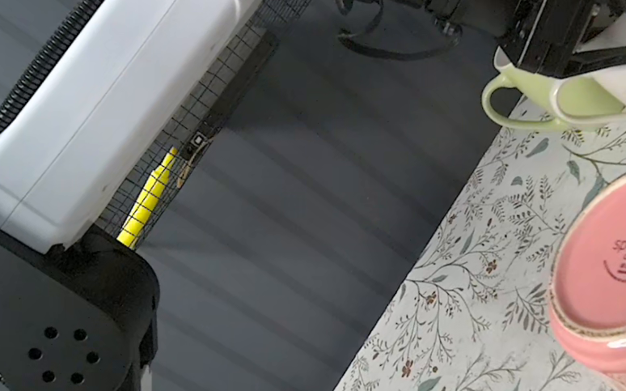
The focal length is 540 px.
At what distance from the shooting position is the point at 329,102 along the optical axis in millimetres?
694

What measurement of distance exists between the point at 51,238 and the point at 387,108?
1.553 ft

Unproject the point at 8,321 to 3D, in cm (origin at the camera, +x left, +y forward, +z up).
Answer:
(15.1, 30.8, -6.1)

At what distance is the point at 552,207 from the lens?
0.452 meters

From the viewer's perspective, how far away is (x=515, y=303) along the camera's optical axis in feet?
1.392

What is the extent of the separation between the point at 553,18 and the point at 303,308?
19.92 inches

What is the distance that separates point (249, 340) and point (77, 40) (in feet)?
1.576

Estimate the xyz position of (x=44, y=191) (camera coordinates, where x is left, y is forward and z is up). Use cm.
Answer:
(13.2, 30.8, 0.1)

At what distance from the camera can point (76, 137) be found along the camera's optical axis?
0.304 metres

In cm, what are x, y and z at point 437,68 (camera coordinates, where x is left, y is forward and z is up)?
(-16.8, 70.8, 15.7)

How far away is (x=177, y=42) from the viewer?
0.979 feet

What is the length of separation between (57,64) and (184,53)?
61 mm

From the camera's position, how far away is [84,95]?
30.1cm

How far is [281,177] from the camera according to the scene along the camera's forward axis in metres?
0.697

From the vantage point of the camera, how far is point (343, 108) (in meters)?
0.698

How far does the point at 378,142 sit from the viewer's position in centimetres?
70.8
